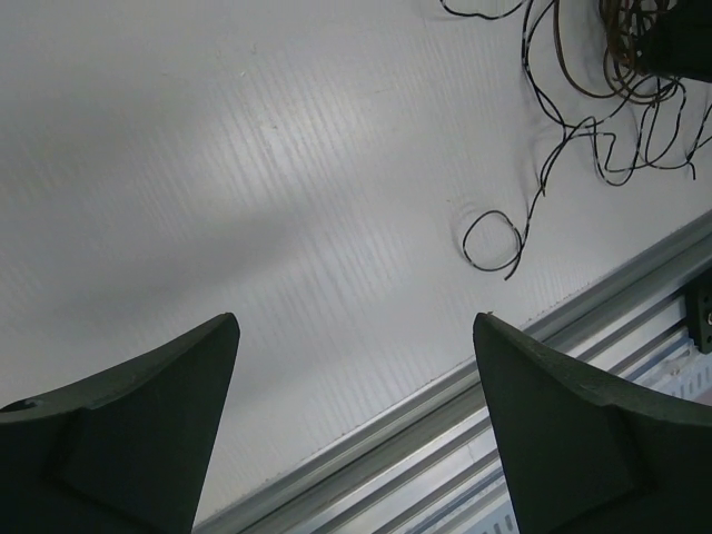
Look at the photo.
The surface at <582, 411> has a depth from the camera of 77 mm.
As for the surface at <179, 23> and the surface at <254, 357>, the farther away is the surface at <254, 357>.
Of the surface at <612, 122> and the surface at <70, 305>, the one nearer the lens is the surface at <70, 305>.
